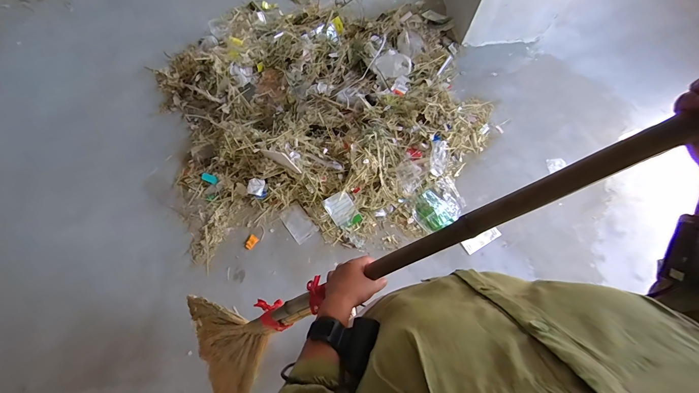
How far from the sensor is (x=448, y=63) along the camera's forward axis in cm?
162.9

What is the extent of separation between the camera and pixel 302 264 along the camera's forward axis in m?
1.337

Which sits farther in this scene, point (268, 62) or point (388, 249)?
point (268, 62)

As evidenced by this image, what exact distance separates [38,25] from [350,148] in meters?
1.859

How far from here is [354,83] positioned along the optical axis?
1.601m

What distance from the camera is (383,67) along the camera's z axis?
1.542 m

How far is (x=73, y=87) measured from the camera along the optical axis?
1.773 metres

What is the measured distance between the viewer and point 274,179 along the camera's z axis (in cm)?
134.5

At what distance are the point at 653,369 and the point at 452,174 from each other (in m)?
1.300

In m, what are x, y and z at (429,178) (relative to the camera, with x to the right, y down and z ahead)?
(0.353, -0.080, 1.400)

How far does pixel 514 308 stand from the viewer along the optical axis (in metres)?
0.267

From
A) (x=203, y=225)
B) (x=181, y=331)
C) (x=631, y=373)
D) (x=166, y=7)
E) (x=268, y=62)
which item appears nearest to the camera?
(x=631, y=373)

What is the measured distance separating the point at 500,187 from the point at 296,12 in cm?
136.8

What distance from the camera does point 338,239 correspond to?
1360mm

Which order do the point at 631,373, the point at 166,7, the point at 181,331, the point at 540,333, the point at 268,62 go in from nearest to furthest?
the point at 631,373
the point at 540,333
the point at 181,331
the point at 268,62
the point at 166,7

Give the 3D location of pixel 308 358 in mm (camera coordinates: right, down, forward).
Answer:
(-52, 207, 402)

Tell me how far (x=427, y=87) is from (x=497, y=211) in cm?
130.0

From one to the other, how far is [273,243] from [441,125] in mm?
931

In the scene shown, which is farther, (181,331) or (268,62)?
(268,62)

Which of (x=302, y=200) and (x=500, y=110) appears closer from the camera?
(x=302, y=200)

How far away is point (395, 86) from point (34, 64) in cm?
193.9

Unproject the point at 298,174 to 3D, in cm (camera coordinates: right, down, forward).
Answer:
(-21.2, -9.3, 131.9)

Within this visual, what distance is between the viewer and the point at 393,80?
1561 mm
